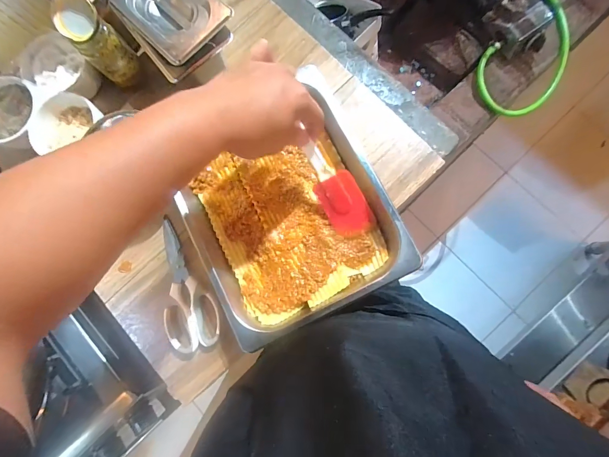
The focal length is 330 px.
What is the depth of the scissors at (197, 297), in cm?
49.8
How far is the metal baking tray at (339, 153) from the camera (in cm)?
46.8
